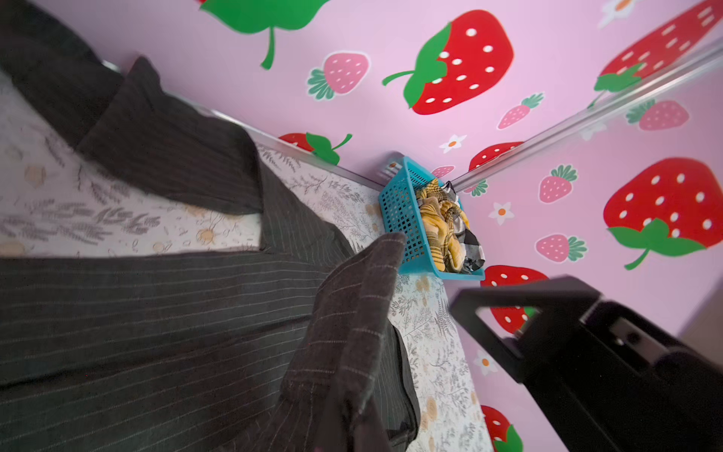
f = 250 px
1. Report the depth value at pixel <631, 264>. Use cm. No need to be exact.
54 cm
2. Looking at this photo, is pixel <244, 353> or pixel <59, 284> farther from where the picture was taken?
pixel <244, 353>
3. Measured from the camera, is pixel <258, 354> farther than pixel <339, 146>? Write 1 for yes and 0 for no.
0
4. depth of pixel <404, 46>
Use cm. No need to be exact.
36 cm
